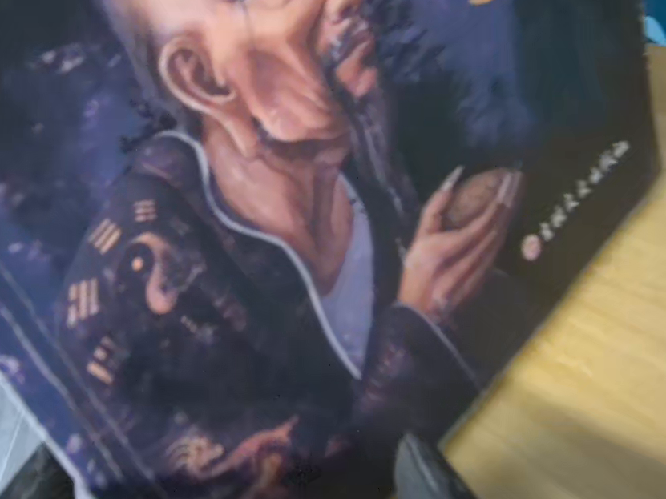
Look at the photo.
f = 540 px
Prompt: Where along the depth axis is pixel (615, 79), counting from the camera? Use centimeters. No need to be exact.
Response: 14 cm

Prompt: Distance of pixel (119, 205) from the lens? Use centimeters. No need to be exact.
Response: 8 cm

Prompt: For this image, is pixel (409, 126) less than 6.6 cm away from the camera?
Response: No

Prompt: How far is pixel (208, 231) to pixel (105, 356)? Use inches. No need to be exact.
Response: 1 in

